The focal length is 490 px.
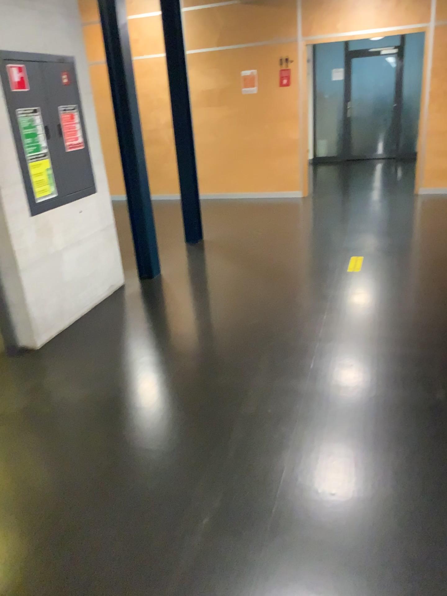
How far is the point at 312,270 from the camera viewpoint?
13.9ft

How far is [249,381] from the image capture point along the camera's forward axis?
2.69 metres

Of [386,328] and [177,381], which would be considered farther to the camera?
[386,328]

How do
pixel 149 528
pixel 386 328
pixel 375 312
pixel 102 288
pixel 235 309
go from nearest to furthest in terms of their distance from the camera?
pixel 149 528, pixel 386 328, pixel 375 312, pixel 235 309, pixel 102 288

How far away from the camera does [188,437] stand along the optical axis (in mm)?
2275

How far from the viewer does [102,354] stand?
3.14m

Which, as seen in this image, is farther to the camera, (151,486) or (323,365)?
(323,365)

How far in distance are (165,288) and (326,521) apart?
2.63 meters

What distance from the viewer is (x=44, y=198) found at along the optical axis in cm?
326

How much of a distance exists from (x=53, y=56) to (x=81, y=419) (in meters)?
2.41

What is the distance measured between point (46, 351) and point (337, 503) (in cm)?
214

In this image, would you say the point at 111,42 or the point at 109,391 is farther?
the point at 111,42

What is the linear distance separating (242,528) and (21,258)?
2125 millimetres

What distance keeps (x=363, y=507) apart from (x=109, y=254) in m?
2.94

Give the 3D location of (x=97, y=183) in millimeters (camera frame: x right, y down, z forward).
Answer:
(-989, -853, 3898)

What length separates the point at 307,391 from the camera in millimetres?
2568

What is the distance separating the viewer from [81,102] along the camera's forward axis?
3637mm

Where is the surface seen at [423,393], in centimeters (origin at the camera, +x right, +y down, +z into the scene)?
(101, 51, 246)

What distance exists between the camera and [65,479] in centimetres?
208

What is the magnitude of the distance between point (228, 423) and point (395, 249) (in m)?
2.91

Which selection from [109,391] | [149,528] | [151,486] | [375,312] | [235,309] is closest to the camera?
[149,528]

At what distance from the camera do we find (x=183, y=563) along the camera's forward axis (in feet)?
5.44

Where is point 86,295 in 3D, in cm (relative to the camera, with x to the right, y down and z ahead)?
(-106, 3, 382)
